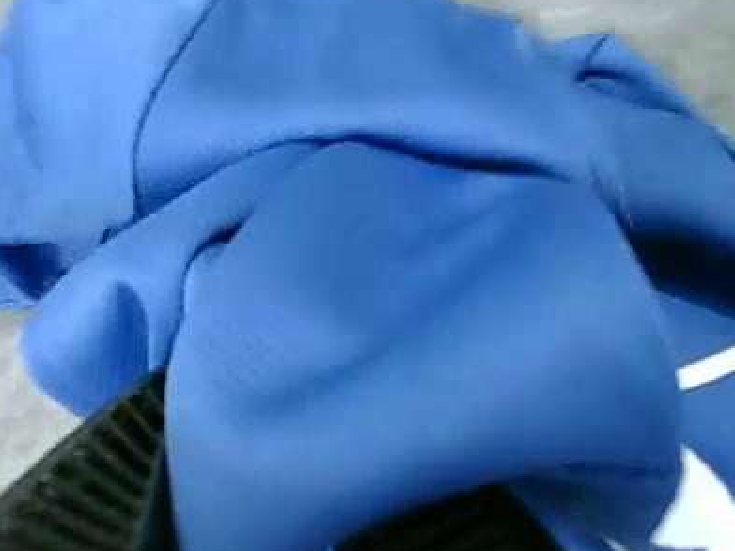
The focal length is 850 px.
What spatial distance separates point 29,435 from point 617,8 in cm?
15.8

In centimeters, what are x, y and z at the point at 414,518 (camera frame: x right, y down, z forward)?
(0.5, 2.7, 9.6)

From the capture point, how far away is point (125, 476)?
9.8 centimetres

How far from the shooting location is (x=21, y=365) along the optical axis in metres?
0.187

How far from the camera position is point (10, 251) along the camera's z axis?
16.1cm

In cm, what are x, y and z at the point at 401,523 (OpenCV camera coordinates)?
(0.4, 2.7, 9.5)

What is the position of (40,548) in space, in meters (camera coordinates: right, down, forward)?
(-0.033, 0.028, 0.087)

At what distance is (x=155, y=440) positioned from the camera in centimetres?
10.4

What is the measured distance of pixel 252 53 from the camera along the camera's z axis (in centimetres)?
15.4

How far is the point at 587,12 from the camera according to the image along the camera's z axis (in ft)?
0.604

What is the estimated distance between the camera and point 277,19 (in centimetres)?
15.8

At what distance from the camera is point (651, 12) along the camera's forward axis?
0.606ft

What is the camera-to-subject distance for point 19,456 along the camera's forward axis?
18.9cm
